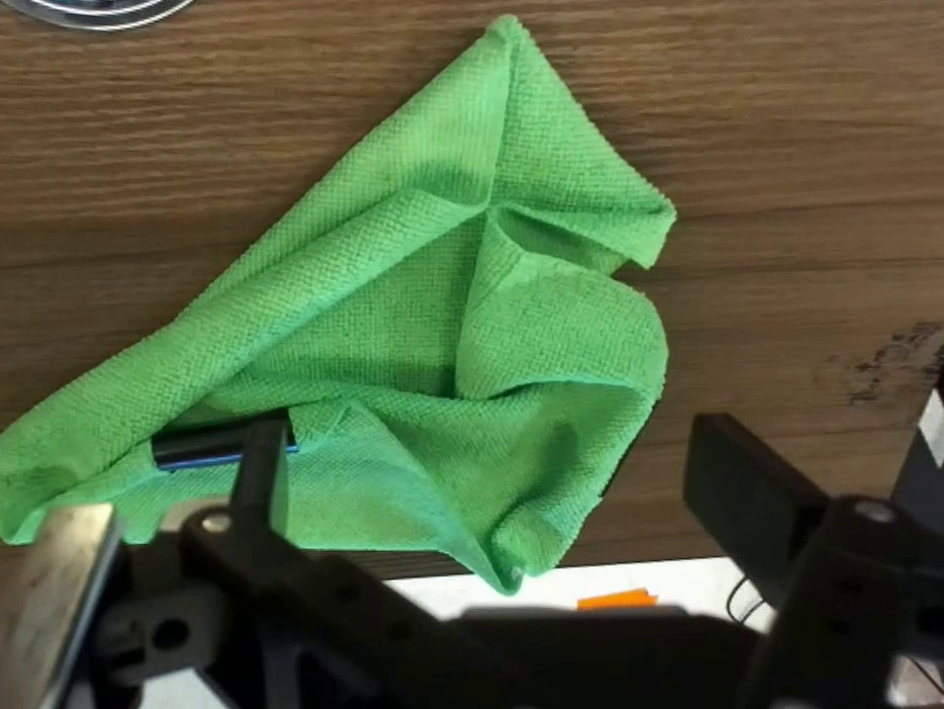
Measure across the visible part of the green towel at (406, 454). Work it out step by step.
Physical size ≈ 15.7 cm
Edge pixels: (241, 256), (518, 588)
Size in pixels = sqrt((518 - 241)^2 + (588 - 256)^2) = 432 px
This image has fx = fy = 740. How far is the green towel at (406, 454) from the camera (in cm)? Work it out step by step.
Distance from the camera = focal length * physical size / size in pixels = 740 * 15.7 / 432 = 26.9 cm
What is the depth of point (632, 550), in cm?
33.8
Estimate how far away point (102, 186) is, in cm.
24.1
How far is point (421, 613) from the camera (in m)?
0.088
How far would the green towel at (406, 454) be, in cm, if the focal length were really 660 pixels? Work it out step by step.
Distance from the camera = focal length * physical size / size in pixels = 660 * 15.7 / 432 = 24.0 cm
